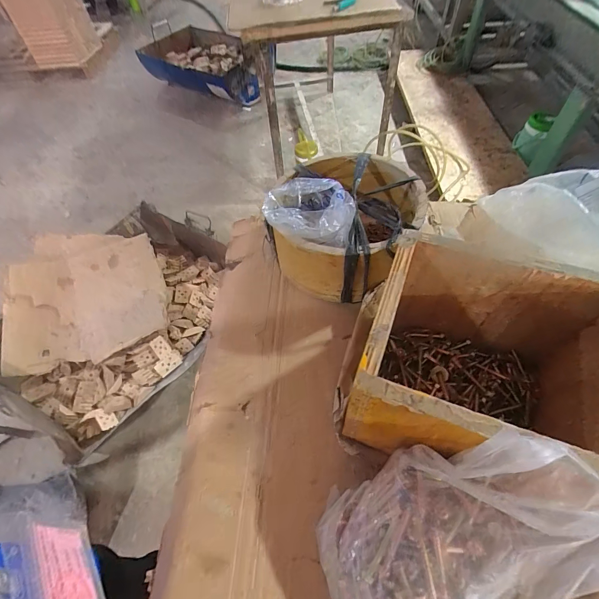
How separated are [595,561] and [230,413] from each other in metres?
0.341

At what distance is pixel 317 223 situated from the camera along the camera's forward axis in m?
0.444

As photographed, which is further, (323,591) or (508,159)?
(508,159)

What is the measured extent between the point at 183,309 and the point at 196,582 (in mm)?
1113

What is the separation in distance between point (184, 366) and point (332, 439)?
96.4 cm

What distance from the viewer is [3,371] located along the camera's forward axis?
3.992ft

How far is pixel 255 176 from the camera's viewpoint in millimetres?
2300

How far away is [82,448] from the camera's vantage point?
43.88 inches

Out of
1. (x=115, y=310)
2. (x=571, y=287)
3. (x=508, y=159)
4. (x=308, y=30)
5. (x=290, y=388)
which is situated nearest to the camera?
(x=571, y=287)

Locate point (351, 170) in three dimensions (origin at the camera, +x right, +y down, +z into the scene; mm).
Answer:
(90, -224, 570)

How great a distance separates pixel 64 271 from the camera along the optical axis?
142.4 centimetres

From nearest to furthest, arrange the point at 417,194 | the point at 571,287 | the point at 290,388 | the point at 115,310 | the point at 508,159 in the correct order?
the point at 571,287
the point at 290,388
the point at 417,194
the point at 115,310
the point at 508,159

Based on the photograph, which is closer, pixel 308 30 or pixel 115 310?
pixel 115 310

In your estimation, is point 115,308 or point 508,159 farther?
point 508,159

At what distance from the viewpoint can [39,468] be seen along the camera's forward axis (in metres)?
1.226

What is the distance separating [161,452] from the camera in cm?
117.1

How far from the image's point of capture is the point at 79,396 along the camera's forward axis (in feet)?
3.918

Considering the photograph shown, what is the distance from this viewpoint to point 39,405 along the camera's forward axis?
1.218 meters

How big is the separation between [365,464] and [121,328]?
3.819 feet

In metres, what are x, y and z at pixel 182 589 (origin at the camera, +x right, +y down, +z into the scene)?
(-0.116, 0.286, 0.323)

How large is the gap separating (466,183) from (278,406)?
1.916 meters

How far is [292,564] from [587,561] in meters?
0.245

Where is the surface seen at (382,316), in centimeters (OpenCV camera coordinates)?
(7.0, 1.5, 27.8)
